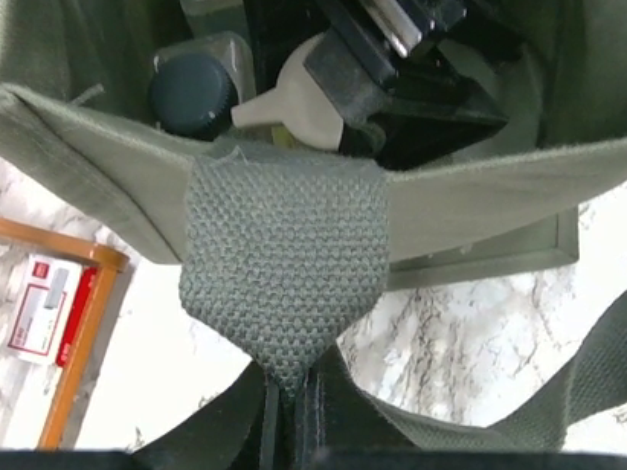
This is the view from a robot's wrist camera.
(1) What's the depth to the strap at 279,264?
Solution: 10.3 cm
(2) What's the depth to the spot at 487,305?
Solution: 39.3 cm
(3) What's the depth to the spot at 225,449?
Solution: 7.6 cm
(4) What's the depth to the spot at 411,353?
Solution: 38.8 cm
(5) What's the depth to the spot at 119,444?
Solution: 38.4 cm
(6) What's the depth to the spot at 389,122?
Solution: 17.7 cm
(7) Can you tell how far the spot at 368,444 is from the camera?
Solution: 7.8 cm
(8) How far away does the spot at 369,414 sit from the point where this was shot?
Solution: 9.0 cm
